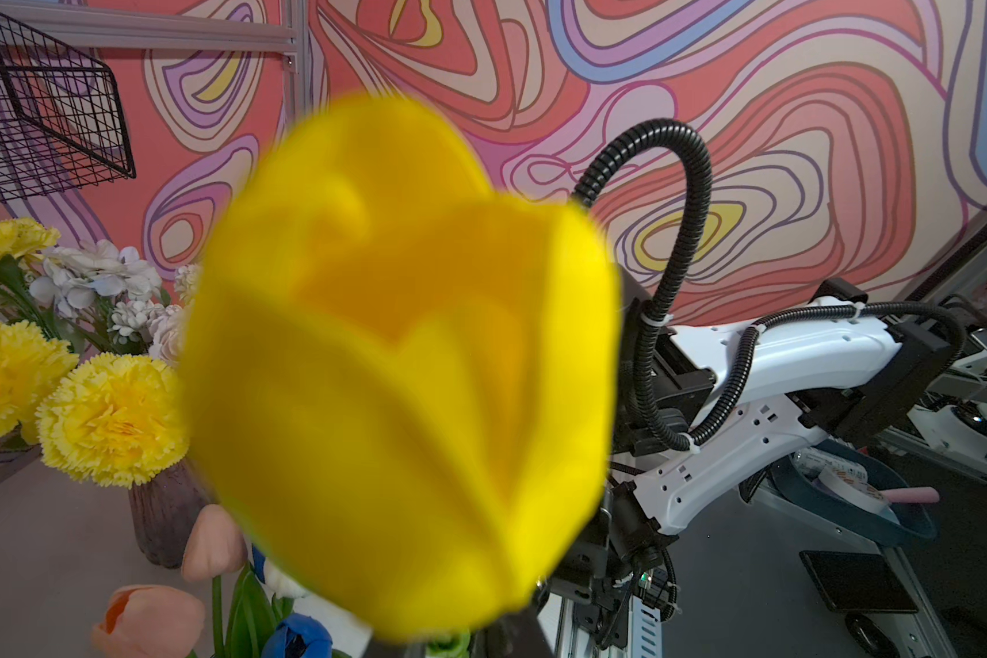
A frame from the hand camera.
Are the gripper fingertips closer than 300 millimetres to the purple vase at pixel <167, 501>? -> No.
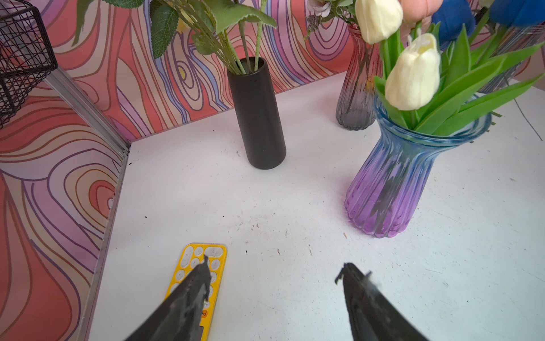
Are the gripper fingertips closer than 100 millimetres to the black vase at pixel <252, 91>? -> No.
